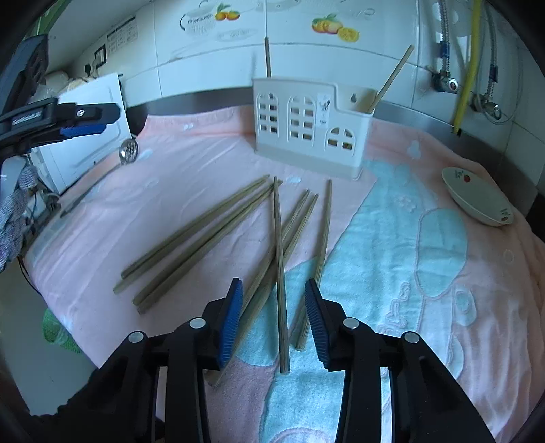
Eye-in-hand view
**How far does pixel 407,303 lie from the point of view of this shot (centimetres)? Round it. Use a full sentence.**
Seen from the camera, pixel 407,303 lies at a depth of 16 cm.

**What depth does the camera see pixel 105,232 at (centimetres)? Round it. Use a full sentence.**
Relative to the camera, pixel 105,232 sits at a depth of 23 cm.

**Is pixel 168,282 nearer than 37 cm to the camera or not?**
Yes

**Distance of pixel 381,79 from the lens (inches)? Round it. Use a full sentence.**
In camera coordinates, pixel 381,79 has a depth of 12 in.

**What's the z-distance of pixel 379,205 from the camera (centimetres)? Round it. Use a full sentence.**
Relative to the camera, pixel 379,205 sits at a depth of 26 cm.

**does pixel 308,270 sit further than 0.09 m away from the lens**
Yes

